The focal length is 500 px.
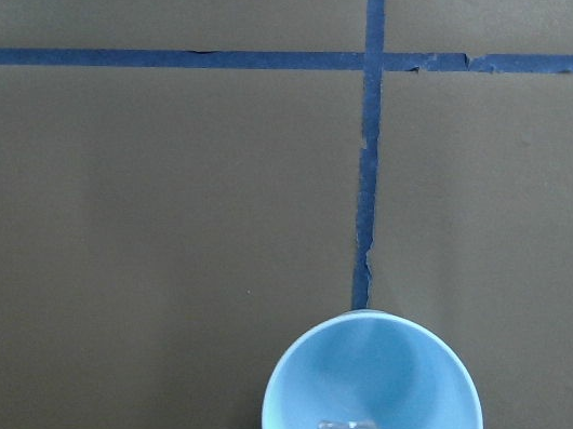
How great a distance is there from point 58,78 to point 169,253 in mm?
121

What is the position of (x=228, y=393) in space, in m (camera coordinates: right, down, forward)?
(-0.031, 0.096, 0.269)

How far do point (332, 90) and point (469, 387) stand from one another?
0.529 feet

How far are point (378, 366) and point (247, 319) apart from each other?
0.073m

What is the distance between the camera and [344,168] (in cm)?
26.5

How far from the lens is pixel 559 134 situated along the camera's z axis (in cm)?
24.8

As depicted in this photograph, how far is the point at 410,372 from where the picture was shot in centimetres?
24.2

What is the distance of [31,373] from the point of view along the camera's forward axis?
28.6 centimetres

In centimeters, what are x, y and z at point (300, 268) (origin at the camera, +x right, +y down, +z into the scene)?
(0.7, 2.9, 26.6)

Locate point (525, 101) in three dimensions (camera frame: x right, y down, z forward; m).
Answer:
(0.123, -0.058, 0.252)

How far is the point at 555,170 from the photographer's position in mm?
248

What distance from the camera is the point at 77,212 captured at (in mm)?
287

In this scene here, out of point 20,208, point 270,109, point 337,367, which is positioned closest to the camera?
point 337,367

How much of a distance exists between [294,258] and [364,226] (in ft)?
0.135

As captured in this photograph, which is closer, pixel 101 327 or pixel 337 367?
pixel 337 367

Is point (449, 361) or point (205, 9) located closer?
point (449, 361)

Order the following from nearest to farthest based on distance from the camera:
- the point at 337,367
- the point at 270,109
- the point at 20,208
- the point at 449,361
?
the point at 449,361 < the point at 337,367 < the point at 270,109 < the point at 20,208

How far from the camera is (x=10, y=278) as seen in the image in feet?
0.955

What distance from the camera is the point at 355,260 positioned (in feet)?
0.859

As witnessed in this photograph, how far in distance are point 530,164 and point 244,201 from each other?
5.89 inches

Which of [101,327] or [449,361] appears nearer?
[449,361]

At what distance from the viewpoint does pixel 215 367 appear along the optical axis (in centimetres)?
27.1

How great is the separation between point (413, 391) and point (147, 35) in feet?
0.778
